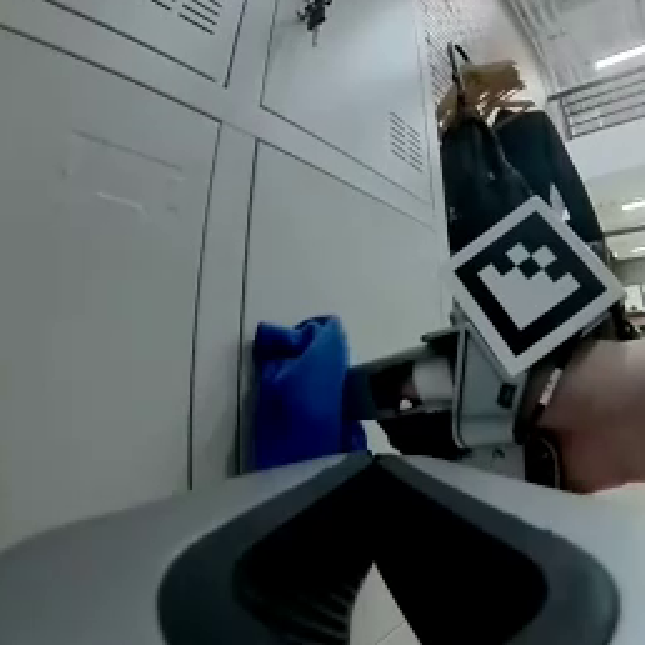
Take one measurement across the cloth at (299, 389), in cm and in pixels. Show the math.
Real size ≈ 5.6 cm
Edge pixels: (253, 398), (349, 380)
Size in pixels = sqrt((349 - 253)^2 + (398 - 380)^2) = 98 px
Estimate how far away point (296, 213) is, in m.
0.28
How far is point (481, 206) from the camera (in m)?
1.11
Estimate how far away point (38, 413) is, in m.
0.13
